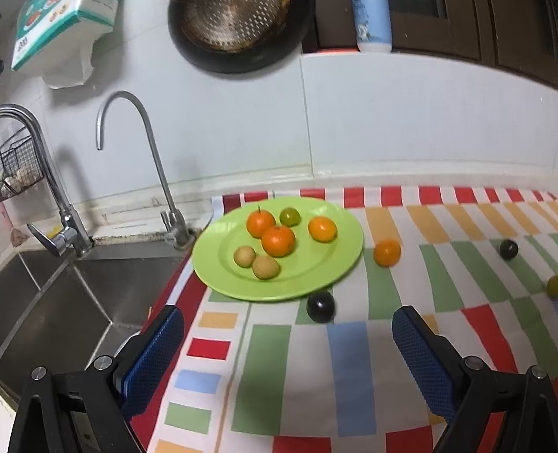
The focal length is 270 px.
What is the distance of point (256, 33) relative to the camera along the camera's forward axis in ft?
0.954

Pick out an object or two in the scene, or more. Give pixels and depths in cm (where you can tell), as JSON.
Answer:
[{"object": "loose green fruit", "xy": [555, 286]}, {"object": "green plate", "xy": [334, 277], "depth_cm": 25.6}, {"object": "loose orange", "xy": [388, 252], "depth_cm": 27.3}, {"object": "pump bottle", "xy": [371, 6]}, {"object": "steel sink", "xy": [32, 307]}]

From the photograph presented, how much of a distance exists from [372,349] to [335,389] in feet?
0.162

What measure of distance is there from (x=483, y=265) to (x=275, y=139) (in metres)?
0.355

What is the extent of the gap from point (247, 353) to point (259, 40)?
0.377m

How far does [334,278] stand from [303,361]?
0.292 feet

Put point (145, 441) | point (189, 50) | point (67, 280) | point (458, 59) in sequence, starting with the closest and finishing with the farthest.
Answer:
1. point (145, 441)
2. point (189, 50)
3. point (458, 59)
4. point (67, 280)

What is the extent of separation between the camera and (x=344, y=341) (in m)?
0.209

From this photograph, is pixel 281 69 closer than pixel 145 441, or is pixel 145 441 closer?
pixel 145 441

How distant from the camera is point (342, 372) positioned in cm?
18.4

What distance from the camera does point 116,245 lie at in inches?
17.78

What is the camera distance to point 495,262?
0.813 feet

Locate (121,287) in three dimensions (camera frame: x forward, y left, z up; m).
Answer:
(0.447, 0.312, -0.118)

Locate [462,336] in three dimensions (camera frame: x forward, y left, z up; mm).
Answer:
(181, -166, -99)

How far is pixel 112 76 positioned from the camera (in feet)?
1.177

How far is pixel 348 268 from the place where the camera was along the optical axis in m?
0.265

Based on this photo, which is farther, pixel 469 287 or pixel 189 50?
pixel 189 50

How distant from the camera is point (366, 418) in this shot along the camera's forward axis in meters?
0.145
